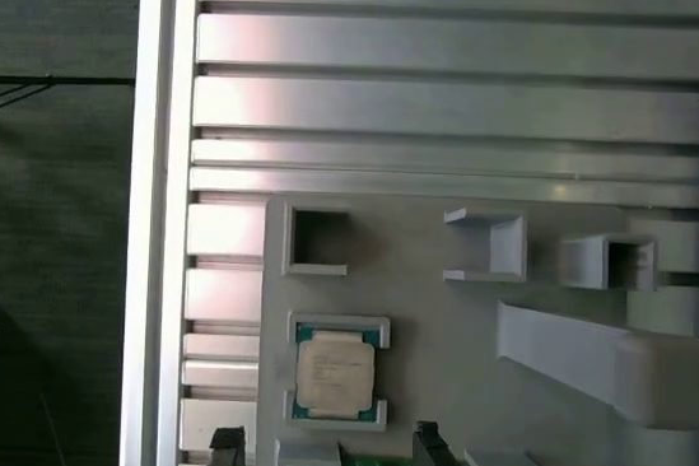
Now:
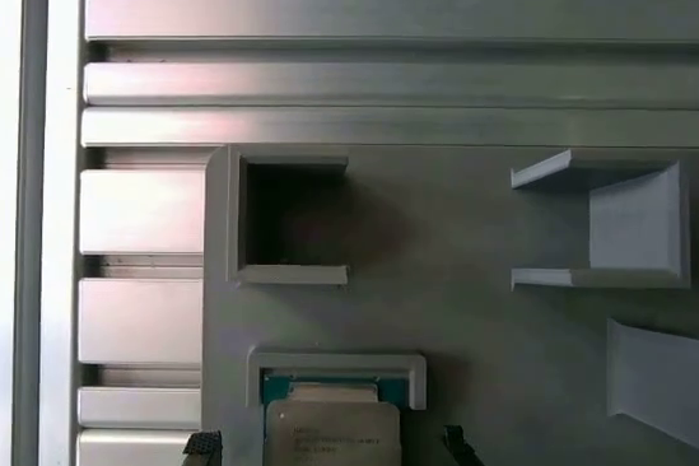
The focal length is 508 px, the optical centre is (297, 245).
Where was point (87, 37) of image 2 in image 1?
[194, 124]
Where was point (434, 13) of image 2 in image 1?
[403, 115]
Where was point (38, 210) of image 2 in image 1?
[162, 227]
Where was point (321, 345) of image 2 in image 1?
[330, 311]
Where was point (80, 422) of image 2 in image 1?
[185, 354]
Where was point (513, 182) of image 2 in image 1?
[445, 219]
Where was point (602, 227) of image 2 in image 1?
[494, 247]
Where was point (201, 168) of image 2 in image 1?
[262, 205]
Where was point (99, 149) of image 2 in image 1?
[198, 191]
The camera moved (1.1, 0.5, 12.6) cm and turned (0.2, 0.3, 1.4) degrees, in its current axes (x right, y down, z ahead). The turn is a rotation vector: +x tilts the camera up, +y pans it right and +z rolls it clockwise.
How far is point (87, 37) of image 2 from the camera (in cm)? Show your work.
In image 1: (194, 124)
Lens distortion: small
Without the rotation = (194, 124) rotated by (-0.2, -0.3, -1.4) degrees = (188, 128)
Shift in x = 188 − 87 = 101 px
Pixels from centre = 188 − 297 = -109 px
Depth = (focal length × move right − pixels from centre × move ahead) / shift = (508 × 1.1 − (-109) × 12.6) / 101 = (558.8 − (-1373.4)) / 101 = 1932.2 / 101 = 19.1 cm
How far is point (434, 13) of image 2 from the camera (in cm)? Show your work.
In image 1: (403, 115)
Lens distortion: small
Without the rotation = (403, 115) rotated by (-0.2, -0.3, -1.4) degrees = (397, 115)
Shift in y = 115 − 13 = 102 px
Pixels from centre = 115 − 245 = -130 px
Depth = (focal length × move down − pixels from centre × move ahead) / shift = (508 × 0.5 − (-130) × 12.6) / 102 = (254 − (-1638)) / 102 = 1892 / 102 = 18.5 cm
